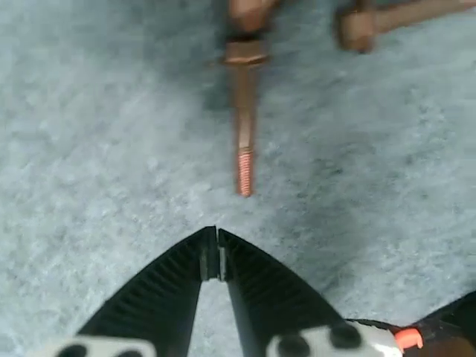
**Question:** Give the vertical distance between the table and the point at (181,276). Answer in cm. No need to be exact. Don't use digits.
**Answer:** Seven centimetres.

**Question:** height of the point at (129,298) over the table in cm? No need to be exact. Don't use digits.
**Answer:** Eight centimetres.

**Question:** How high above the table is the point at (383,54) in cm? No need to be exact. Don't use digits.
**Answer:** Zero centimetres.

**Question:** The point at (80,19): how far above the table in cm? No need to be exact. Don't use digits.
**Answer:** Zero centimetres.

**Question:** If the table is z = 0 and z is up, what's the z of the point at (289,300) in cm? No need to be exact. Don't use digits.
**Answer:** Nine centimetres.

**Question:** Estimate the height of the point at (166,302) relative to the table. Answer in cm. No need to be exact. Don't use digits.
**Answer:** Eight centimetres.

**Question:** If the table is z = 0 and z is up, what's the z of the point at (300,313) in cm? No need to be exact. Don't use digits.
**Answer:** Nine centimetres.

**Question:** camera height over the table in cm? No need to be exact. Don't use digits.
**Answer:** Fifteen centimetres.

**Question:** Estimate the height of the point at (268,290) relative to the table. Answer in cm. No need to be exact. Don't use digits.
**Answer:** Eight centimetres.

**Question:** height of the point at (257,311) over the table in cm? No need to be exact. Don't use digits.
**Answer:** Nine centimetres.

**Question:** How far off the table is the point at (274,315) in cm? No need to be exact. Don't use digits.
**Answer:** Nine centimetres.

